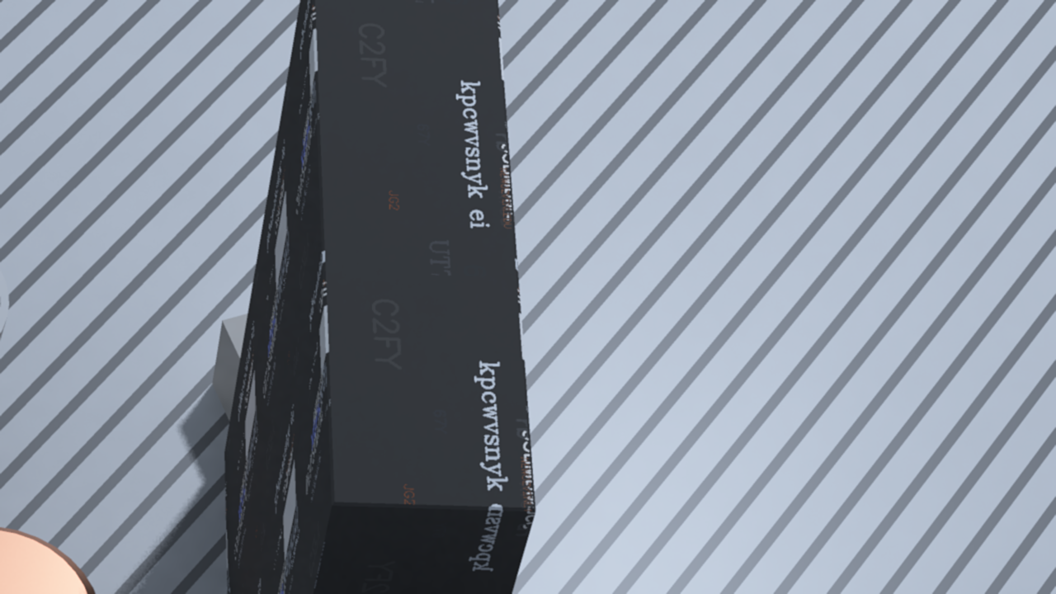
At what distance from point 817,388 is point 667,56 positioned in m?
0.171

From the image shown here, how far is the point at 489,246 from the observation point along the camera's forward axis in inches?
47.54

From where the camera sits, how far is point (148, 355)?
1.530m

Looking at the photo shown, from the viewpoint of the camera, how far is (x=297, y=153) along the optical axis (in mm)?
1281

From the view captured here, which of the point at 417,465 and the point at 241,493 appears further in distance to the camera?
the point at 241,493

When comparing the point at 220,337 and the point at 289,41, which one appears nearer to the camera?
the point at 220,337

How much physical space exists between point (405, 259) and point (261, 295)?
19.5 centimetres

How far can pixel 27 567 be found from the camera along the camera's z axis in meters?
1.427

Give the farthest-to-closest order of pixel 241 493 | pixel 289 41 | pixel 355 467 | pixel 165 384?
pixel 289 41, pixel 165 384, pixel 241 493, pixel 355 467

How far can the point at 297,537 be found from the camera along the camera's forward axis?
1.236 metres

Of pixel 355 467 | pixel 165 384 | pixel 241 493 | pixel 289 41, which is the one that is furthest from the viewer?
pixel 289 41

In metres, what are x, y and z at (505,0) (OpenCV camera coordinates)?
(-0.009, -0.124, 1.661)

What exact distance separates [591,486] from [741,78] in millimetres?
219

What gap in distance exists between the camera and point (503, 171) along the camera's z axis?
122.5cm

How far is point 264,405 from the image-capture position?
1.359 meters

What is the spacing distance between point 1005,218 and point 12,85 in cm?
40.9

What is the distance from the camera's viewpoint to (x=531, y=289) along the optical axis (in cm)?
157.7

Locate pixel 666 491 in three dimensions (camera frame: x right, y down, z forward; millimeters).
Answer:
(53, 75, 1531)

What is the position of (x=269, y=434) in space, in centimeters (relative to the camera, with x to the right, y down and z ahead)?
(-8.7, 4.6, 133.8)

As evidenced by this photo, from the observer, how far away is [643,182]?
1616 millimetres

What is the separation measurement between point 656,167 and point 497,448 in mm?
471

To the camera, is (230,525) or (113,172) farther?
(113,172)

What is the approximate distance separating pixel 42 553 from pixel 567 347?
0.243 metres
